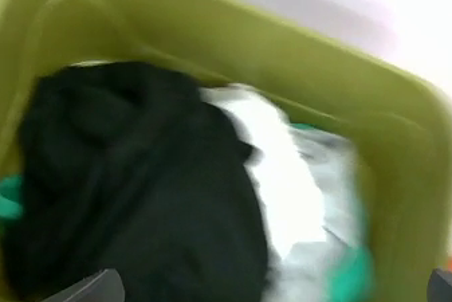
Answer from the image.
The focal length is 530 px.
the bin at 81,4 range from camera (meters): 0.439
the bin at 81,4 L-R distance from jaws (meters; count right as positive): -0.166
